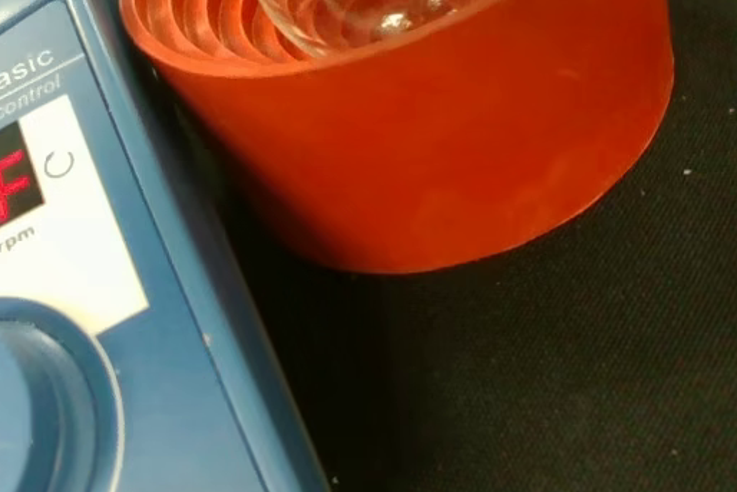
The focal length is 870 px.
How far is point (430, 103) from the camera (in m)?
0.127
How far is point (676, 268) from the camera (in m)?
0.137
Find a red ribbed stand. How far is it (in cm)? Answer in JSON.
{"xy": [429, 149], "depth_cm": 13.3}
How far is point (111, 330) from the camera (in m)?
0.116
